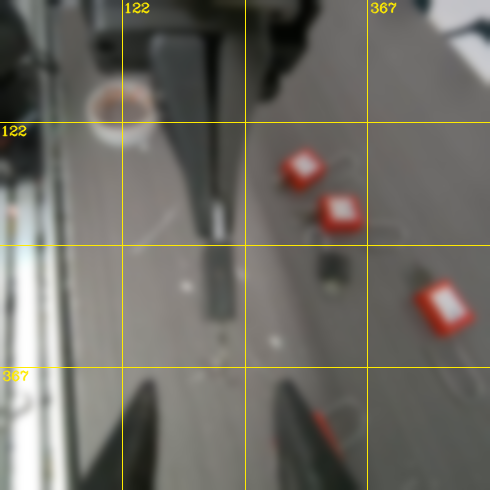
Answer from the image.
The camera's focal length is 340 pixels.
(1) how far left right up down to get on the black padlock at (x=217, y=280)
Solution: Roughly 1 millimeter right and 6 millimeters up.
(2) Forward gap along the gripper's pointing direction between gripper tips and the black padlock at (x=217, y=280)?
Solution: 39 millimeters.
